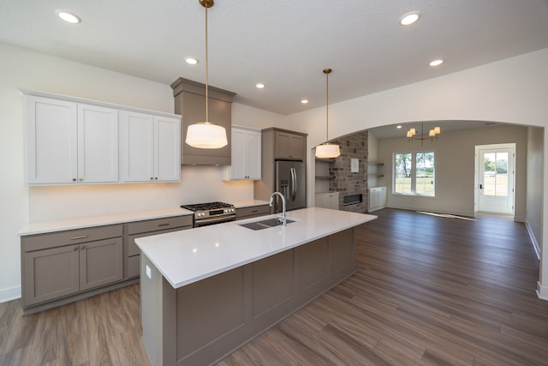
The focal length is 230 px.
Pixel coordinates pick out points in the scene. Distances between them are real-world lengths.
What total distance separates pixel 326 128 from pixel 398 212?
5479 millimetres

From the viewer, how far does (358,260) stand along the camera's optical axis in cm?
380

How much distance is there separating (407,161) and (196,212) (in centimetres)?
857

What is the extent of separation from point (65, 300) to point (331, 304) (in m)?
2.99

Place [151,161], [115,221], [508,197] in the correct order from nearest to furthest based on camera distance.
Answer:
[115,221] → [151,161] → [508,197]

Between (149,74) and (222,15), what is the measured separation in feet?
5.85

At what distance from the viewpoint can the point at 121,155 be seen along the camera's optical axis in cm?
298

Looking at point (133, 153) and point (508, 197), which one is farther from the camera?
point (508, 197)

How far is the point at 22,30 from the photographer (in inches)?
88.7

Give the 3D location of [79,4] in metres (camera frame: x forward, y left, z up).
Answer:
(1.88, 1.63, 1.49)

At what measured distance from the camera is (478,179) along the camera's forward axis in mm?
7656

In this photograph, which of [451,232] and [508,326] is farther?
[451,232]

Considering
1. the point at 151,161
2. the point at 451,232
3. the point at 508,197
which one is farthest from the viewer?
the point at 508,197

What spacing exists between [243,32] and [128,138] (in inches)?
80.3

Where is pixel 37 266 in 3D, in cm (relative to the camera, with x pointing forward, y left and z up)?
(231, 243, -85)

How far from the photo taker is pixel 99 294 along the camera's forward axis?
273 centimetres

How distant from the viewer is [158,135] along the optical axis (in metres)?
3.28

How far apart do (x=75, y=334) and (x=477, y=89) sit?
527cm

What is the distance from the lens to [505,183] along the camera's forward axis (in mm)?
7195

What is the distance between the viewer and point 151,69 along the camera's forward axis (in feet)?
10.1

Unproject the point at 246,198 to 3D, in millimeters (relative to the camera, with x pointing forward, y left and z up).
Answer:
(4762, 588, -326)

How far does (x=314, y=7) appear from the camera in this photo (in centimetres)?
192

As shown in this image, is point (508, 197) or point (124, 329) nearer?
point (124, 329)
